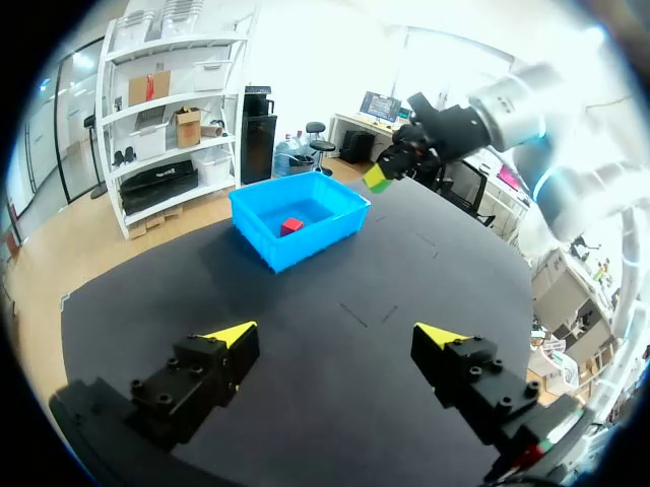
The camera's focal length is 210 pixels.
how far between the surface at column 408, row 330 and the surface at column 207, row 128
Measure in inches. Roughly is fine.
72in
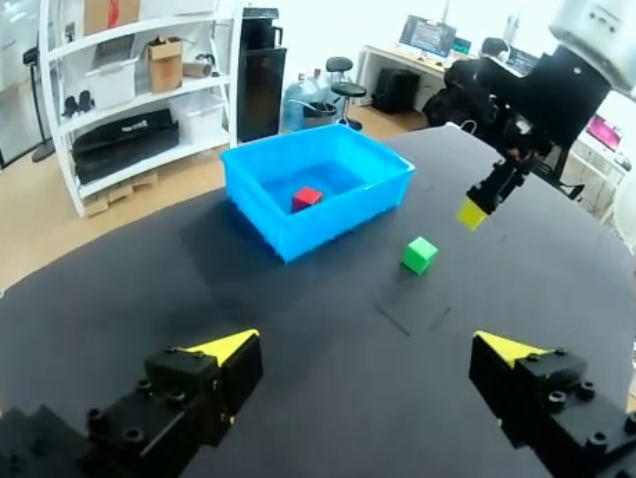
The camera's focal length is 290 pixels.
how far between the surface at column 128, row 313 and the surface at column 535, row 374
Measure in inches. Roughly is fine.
14in
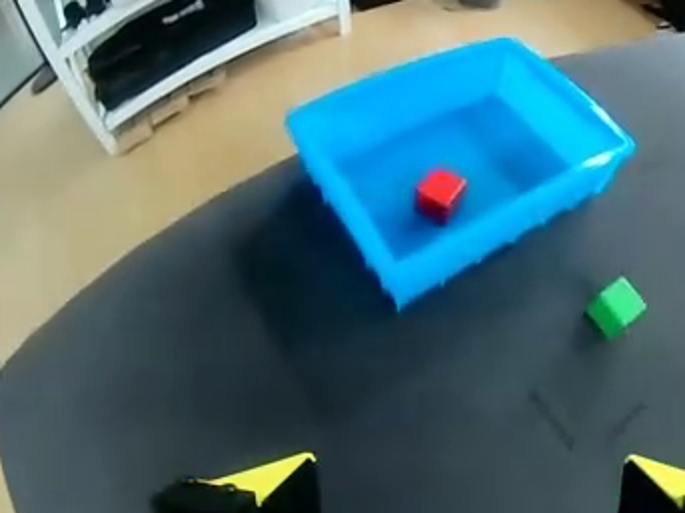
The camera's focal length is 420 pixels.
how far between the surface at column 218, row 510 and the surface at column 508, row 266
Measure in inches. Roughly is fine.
11in
